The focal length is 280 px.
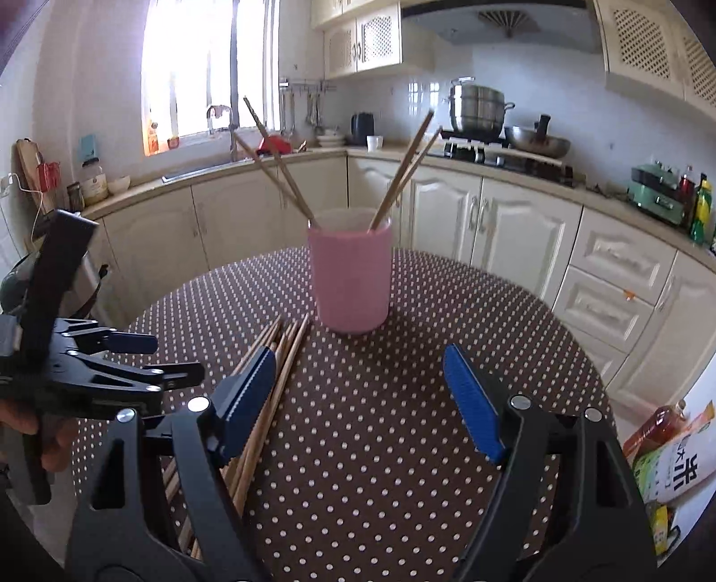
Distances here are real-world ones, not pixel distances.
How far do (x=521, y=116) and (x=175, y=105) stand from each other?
2009 mm

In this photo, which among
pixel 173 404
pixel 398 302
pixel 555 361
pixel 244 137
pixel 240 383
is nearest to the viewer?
pixel 240 383

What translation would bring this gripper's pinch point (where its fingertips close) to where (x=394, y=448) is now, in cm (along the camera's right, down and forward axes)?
(2.5, 8.8, 4.2)

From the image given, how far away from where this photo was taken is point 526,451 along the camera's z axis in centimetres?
4.9

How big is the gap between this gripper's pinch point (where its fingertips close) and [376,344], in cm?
14.5

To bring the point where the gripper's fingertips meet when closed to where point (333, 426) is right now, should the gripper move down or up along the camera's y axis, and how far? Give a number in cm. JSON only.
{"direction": "down", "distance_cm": 7.8}

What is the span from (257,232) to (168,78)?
1.23 meters

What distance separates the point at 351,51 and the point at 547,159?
1476 mm

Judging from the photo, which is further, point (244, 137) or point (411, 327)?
point (244, 137)

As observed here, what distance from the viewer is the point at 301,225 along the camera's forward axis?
1419 mm

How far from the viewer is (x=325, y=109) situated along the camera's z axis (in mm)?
1795

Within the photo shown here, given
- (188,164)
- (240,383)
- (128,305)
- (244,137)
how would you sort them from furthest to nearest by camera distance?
(244,137), (188,164), (128,305), (240,383)

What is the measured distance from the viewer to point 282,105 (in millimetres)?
1583

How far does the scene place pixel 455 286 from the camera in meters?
0.35

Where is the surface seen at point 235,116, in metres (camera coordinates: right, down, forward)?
(-0.810, -1.065, 1.463)

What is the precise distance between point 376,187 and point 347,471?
53.64 inches

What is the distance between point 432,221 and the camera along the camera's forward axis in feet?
3.92

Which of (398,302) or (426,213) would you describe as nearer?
(398,302)

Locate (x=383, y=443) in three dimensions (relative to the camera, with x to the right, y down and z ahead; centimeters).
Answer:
(1.8, 12.2, 17.5)

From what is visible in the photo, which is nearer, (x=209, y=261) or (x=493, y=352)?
(x=493, y=352)

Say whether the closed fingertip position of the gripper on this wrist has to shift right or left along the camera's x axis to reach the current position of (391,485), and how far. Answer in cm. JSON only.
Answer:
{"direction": "right", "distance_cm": 2.1}

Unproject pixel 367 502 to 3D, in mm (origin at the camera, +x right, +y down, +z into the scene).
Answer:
(6, 146, 134)

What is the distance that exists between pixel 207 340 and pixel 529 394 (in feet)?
1.09

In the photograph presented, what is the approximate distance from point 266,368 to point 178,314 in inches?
11.18

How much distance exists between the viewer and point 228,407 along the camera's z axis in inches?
2.72

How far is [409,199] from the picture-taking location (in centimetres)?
124.6

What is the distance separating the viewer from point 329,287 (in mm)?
263
